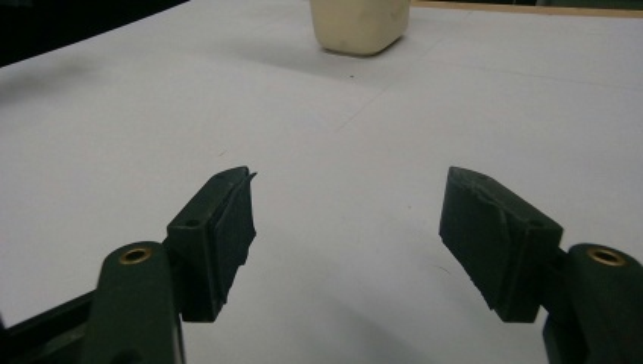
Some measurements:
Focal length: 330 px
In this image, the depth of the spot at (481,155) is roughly 7.7 in.
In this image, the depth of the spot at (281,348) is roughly 5.1 in.
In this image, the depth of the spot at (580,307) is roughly 2.2 in.
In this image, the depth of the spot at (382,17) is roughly 11.7 in.
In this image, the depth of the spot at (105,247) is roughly 7.1 in.
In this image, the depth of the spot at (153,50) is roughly 16.7 in.
